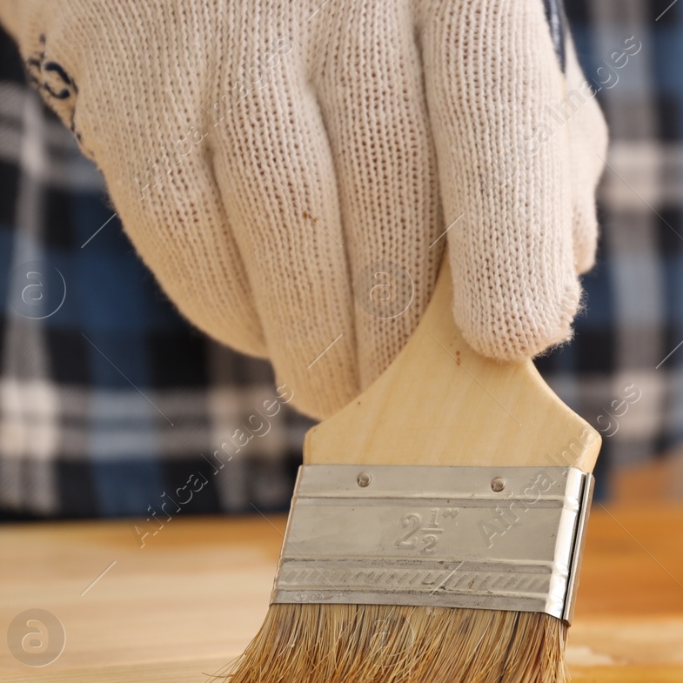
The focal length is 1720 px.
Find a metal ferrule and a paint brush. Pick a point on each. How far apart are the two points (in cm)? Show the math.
Metal ferrule: at (435, 538), depth: about 37.4 cm
Paint brush: at (425, 568), depth: about 37.4 cm
Difference across the image: about 0.7 cm
Depth difference = 37.4 - 37.4 = 0.0 cm
Distance = sqrt(difference across the image^2 + depth difference^2) = sqrt(0.7^2 + 0.0^2) = 0.7 cm
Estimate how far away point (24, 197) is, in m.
0.58
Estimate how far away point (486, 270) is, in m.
0.38
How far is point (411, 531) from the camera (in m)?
0.38
